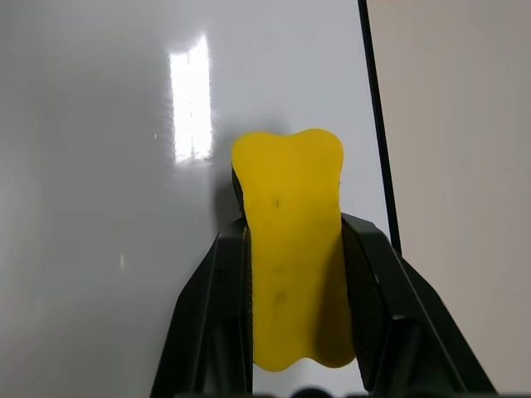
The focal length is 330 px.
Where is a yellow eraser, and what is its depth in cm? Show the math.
Pixel: (289, 257)
Endpoints: (286, 135), (299, 359)
Size in the image = √((299 - 286)² + (359 - 135)²) = 224 px
Real size ≈ 6.0 cm
Depth = focal length · real size / size in the image = 330 · 6.0 / 224 = 8.8 cm
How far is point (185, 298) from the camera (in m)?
0.066
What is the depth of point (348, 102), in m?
0.139
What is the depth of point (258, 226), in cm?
8.8
